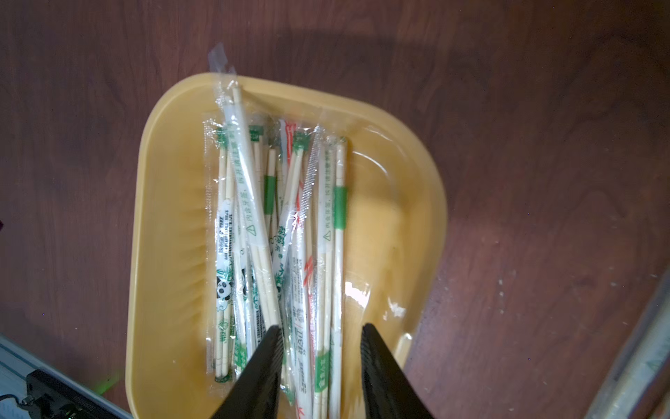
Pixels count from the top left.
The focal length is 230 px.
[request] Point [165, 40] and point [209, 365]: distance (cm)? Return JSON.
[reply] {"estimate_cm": 25.2}
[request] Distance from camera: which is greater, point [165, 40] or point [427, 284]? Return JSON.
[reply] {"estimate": "point [165, 40]"}
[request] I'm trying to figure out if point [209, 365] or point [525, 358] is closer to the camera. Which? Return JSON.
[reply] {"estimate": "point [525, 358]"}
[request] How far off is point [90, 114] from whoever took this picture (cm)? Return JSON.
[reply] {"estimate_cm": 21.4}
